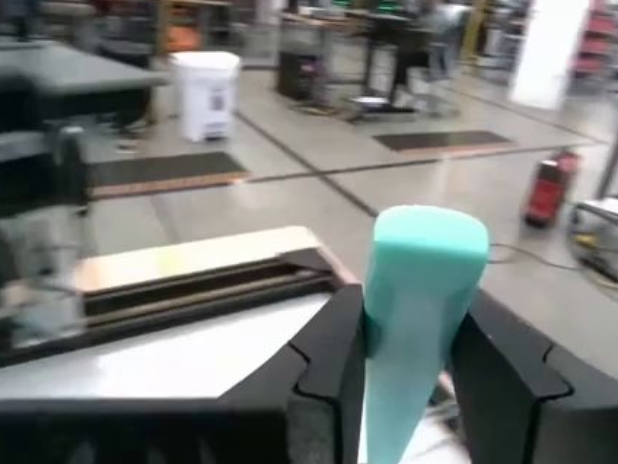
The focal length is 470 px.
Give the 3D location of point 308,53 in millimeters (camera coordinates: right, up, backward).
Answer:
(3, 1821, -4820)

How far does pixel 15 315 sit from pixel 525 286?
2.244 meters

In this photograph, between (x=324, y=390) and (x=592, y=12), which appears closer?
(x=324, y=390)

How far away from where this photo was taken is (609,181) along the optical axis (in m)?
2.912

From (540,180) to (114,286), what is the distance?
275.3cm

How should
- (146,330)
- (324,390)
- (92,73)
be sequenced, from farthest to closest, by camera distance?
(92,73) > (146,330) > (324,390)

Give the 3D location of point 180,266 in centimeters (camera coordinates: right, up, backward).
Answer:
(-16.5, -4.4, -63.6)

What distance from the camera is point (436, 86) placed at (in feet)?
16.848

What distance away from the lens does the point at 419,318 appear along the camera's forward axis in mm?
88

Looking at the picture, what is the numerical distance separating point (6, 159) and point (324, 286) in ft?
1.443

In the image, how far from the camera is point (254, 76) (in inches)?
223.80

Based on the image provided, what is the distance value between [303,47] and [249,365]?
191.13 inches

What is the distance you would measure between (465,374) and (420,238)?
0.097 feet

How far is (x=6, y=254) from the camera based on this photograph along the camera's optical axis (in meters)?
0.429

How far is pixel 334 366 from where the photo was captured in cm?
6.8

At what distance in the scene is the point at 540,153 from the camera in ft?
13.727

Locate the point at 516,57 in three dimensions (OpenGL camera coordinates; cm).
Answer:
(251.5, 211.3, -544.0)

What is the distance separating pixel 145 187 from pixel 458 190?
2.081 meters

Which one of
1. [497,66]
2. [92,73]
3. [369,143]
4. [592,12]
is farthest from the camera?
[497,66]

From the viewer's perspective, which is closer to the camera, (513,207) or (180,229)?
(180,229)

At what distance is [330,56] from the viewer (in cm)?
481.3

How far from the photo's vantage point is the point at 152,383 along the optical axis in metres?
0.471

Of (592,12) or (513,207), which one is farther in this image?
(592,12)
